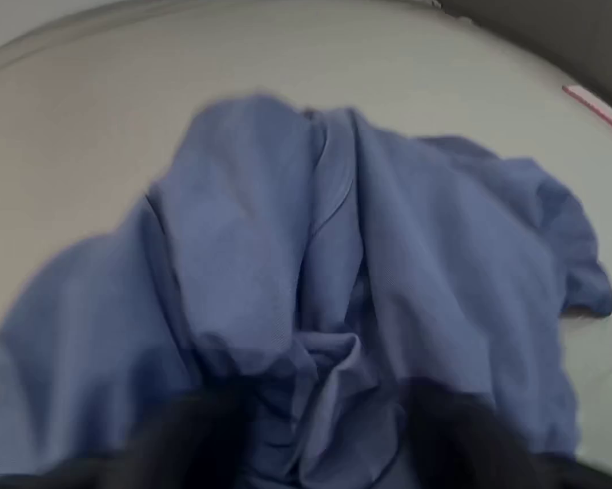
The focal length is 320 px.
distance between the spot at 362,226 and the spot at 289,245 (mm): 32
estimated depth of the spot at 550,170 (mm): 289
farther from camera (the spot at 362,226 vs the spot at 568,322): spot at 568,322
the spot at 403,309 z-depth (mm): 107
